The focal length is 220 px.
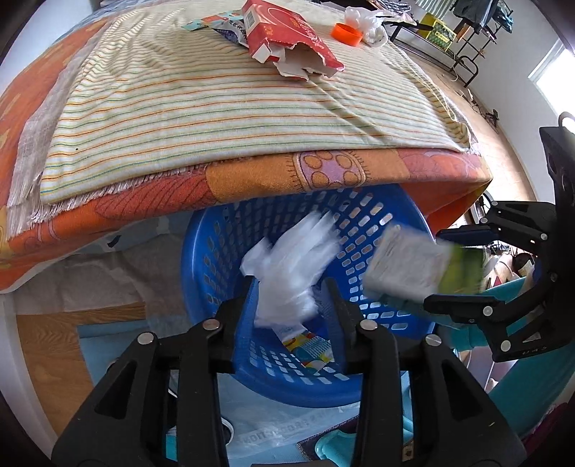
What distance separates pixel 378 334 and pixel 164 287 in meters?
0.402

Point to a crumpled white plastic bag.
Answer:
[291,269]

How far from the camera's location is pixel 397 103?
0.666 ft

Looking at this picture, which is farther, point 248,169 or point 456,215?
point 456,215

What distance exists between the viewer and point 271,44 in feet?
0.431

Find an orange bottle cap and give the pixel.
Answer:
(346, 34)

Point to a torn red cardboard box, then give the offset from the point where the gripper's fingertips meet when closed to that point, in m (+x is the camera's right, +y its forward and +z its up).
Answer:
(287,39), offset (0.000, 0.005, 0.190)

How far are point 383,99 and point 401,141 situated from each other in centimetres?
6.4

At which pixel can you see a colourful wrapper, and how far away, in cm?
[308, 350], 22.6 cm

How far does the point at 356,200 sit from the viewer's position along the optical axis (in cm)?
27.8

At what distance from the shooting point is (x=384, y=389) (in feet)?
0.145

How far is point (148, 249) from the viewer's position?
1.223ft

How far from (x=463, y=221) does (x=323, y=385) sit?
809mm

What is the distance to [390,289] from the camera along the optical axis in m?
0.141

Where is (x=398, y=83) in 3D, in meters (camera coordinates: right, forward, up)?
(0.149, 0.227, 0.195)

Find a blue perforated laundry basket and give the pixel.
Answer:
(215, 266)

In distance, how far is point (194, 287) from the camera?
0.148 m

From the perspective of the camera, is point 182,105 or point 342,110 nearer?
point 182,105

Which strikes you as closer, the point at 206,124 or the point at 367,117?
the point at 206,124

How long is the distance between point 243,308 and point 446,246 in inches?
6.02

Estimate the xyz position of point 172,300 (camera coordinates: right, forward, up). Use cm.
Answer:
(-21.6, 35.8, -13.7)

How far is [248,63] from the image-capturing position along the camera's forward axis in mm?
156
